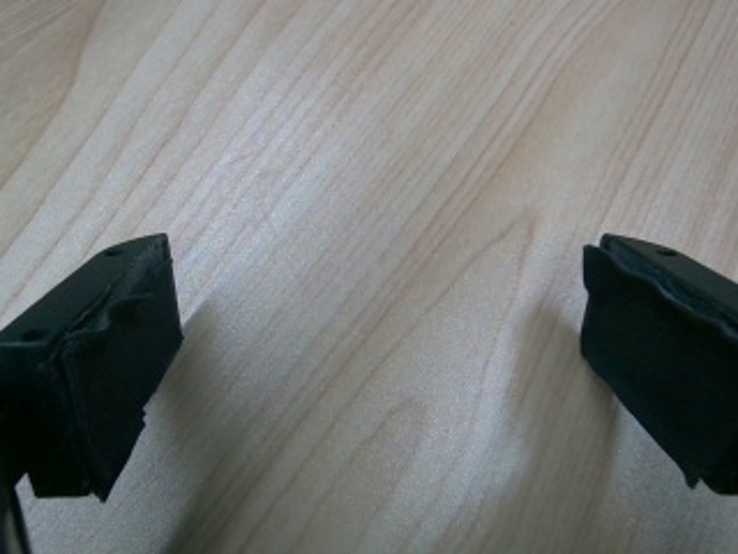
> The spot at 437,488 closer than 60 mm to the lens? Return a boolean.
False
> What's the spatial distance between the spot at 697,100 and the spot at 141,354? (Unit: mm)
That's roughly 141 mm.
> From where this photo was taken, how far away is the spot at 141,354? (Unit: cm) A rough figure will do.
Around 8 cm.
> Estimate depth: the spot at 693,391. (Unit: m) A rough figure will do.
Roughly 0.07 m from the viewpoint.
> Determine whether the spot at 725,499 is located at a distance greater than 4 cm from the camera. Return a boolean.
True
